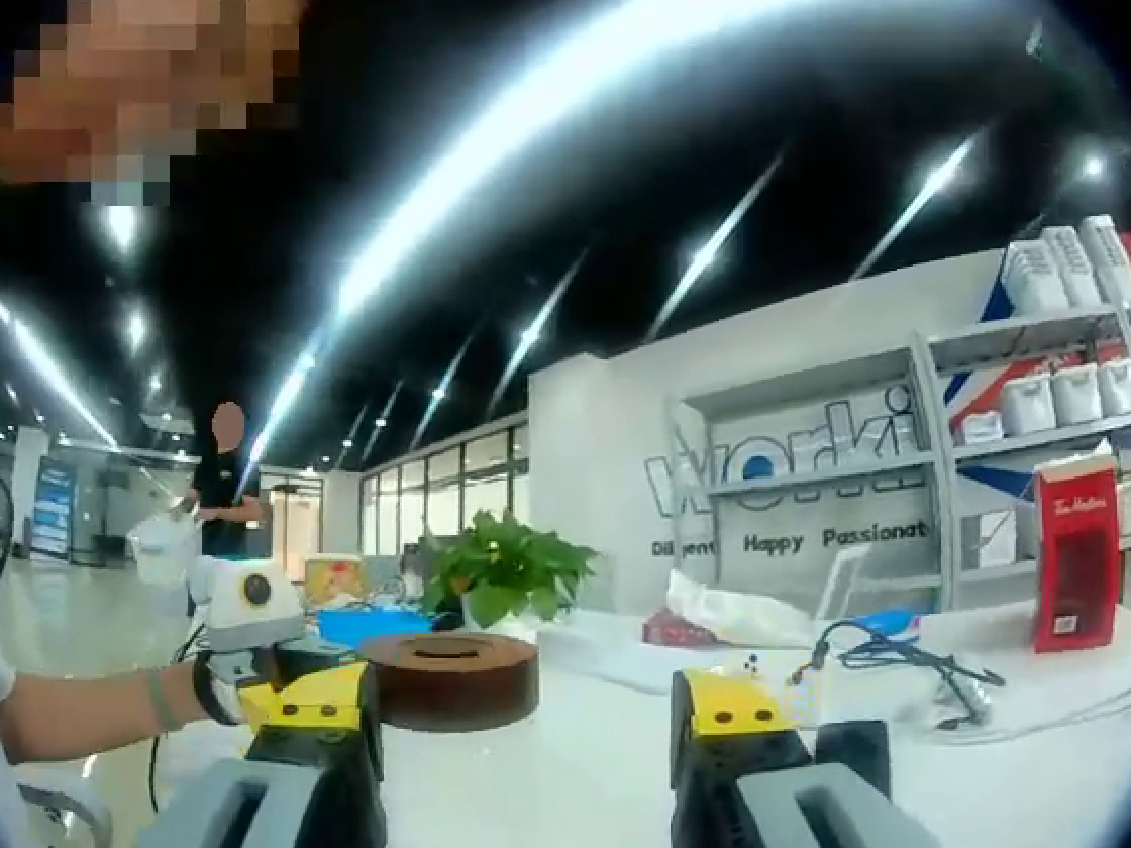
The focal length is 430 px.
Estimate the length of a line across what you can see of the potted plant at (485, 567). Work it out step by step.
Actual size ≈ 35.5 cm
Edge pixels: (426, 546), (574, 599)
Size in the image = √((574 - 426)² + (599 - 546)²) = 157 px
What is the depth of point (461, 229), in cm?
239.8
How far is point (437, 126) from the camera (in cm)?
160.0
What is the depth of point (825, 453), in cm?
226.5
